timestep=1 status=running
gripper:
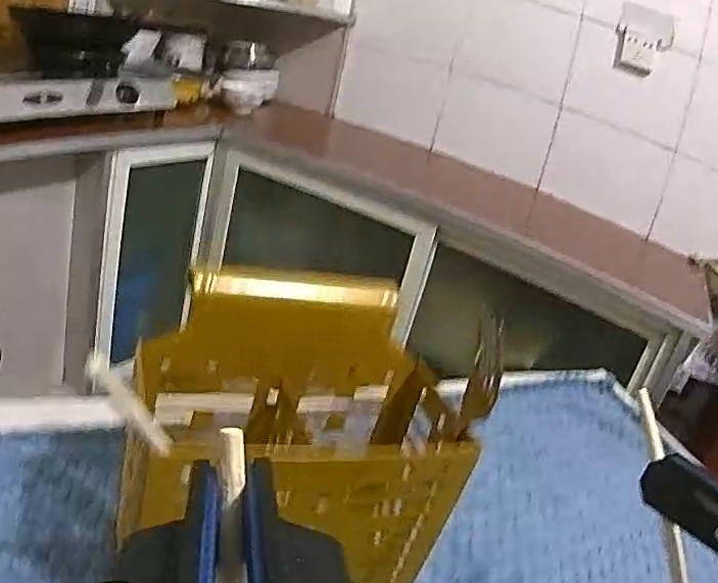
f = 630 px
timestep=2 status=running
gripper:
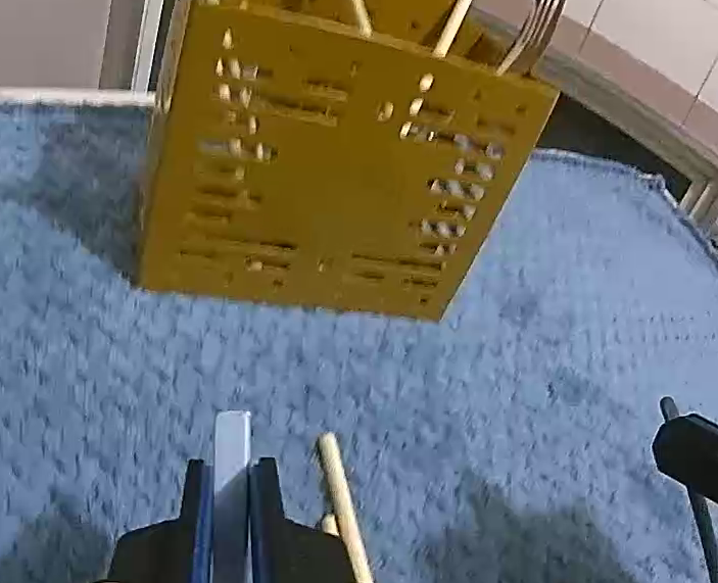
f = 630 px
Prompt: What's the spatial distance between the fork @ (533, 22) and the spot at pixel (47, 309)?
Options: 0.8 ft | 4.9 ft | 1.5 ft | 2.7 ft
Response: 0.8 ft

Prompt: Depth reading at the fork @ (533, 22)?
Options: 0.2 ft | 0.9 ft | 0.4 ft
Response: 0.9 ft

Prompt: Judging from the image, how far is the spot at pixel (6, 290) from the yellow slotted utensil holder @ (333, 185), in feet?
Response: 0.5 ft

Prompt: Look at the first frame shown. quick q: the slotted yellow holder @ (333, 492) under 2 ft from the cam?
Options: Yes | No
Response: Yes

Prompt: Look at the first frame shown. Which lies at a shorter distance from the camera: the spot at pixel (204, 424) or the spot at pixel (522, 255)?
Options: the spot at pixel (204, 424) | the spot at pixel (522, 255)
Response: the spot at pixel (204, 424)

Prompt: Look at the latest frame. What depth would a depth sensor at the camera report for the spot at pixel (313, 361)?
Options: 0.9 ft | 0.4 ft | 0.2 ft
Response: 0.9 ft

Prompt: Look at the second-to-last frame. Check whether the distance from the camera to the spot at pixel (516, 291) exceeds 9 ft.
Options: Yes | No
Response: No

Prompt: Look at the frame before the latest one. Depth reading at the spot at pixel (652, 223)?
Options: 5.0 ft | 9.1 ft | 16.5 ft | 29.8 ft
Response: 5.0 ft

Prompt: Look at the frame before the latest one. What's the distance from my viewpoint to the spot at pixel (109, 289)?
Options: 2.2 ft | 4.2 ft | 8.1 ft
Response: 4.2 ft

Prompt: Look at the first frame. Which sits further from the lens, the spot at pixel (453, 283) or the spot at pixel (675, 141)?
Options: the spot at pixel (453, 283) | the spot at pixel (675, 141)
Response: the spot at pixel (675, 141)

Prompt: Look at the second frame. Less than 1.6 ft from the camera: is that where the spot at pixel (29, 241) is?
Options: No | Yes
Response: Yes

